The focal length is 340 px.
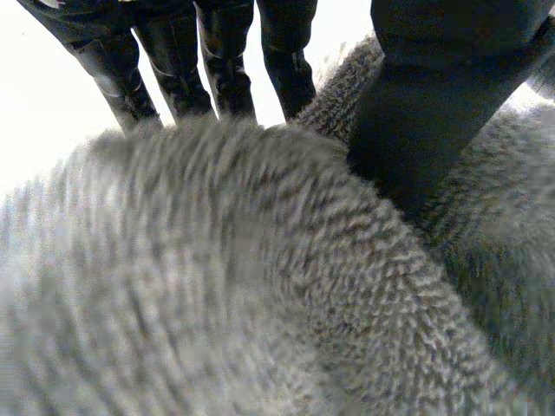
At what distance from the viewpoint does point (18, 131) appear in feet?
1.744

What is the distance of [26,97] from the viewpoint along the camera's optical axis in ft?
1.718

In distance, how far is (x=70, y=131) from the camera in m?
0.560

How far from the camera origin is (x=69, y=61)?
1.755 feet

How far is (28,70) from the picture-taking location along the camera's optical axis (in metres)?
0.515

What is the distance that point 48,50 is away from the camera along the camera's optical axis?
0.519 m

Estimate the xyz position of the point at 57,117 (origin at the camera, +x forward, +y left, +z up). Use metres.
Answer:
(0.548, 0.358, 0.152)

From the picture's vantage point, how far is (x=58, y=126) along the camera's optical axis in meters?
0.552

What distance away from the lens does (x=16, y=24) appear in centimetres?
49.4

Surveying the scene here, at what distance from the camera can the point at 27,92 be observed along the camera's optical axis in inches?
20.57
